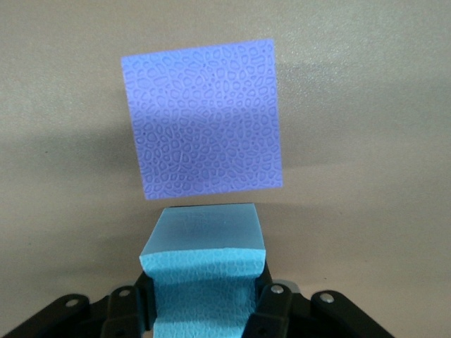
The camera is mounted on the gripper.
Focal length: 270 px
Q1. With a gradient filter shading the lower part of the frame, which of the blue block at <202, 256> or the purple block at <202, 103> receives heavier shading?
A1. the blue block

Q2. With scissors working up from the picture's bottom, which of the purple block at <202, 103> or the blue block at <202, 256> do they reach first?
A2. the blue block

